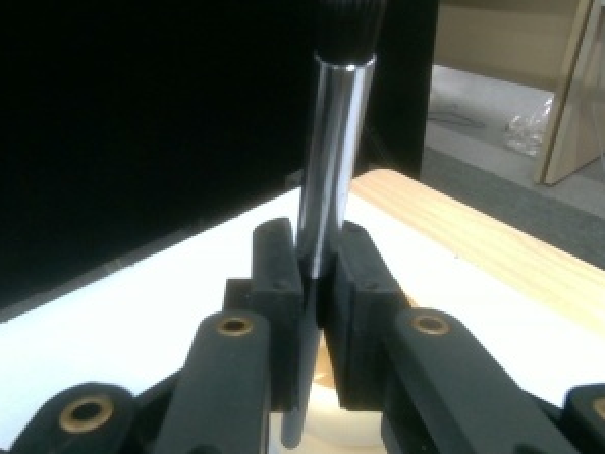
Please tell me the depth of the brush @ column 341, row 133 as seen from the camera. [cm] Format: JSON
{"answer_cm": 7}

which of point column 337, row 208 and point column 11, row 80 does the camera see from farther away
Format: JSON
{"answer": "point column 11, row 80"}

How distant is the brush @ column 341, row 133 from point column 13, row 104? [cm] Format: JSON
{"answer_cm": 89}

